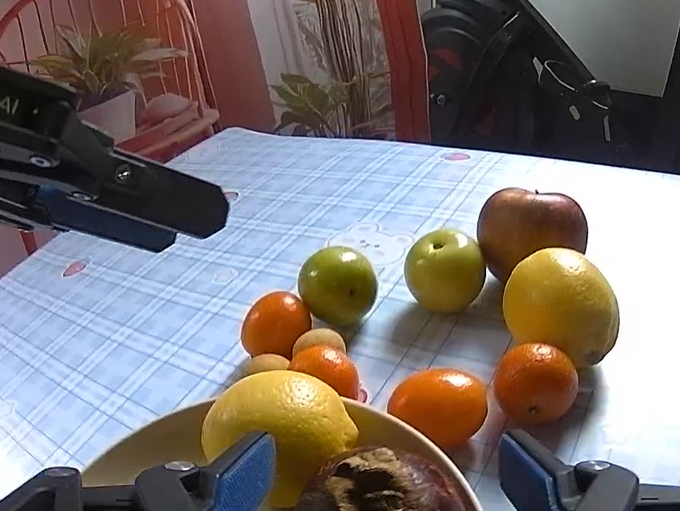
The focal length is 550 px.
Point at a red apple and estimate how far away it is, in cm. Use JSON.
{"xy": [532, 231], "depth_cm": 29.6}
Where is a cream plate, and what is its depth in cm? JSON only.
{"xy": [153, 445], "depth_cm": 23.4}
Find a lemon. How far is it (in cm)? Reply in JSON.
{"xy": [281, 415], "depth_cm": 20.6}
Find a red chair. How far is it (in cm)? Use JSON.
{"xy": [94, 11], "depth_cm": 75.7}
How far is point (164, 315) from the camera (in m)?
0.372
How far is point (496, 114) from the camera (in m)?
1.222
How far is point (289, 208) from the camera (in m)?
0.473
